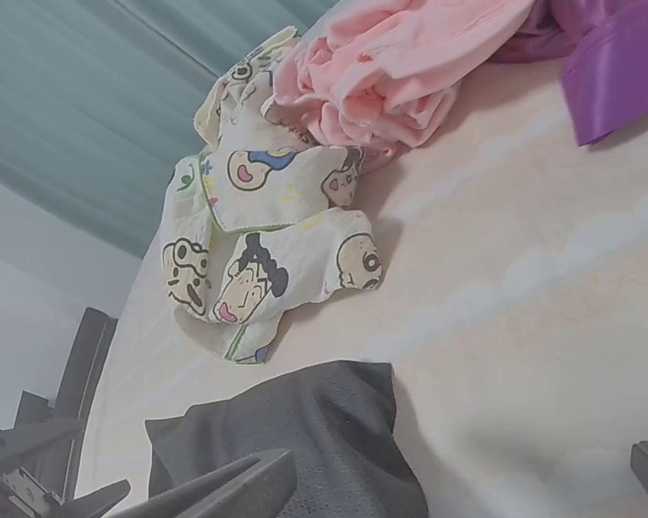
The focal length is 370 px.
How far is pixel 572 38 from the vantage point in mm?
139

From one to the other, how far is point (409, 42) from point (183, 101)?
1827mm

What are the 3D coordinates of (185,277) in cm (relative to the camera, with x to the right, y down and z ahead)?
(-8.6, 1.1, 23.3)

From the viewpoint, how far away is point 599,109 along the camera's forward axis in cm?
10.8

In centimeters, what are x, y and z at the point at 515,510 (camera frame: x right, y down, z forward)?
(5.4, 7.9, 8.9)

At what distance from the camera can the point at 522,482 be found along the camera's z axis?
9.2 cm

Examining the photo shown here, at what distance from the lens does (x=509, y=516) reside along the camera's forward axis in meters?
0.09

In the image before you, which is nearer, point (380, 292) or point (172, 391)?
point (380, 292)

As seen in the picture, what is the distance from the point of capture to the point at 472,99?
8.08 inches

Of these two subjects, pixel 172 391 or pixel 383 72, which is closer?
pixel 383 72

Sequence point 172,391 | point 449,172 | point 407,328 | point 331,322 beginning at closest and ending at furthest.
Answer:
point 407,328
point 449,172
point 331,322
point 172,391

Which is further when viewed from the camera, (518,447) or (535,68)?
(535,68)

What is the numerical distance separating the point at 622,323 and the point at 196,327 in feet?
0.76

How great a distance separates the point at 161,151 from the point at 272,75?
1.95 m

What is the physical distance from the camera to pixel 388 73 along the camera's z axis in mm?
175

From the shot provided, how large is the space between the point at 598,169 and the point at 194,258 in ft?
0.73

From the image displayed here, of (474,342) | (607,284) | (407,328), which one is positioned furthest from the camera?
(407,328)

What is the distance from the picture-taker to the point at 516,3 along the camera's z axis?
12.5cm

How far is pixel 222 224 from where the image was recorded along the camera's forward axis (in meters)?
0.23

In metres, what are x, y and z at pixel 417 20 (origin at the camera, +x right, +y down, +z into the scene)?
(0.040, -0.124, 0.167)

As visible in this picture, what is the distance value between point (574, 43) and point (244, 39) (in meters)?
1.60

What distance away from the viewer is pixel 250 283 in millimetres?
222

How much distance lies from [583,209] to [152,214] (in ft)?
8.40
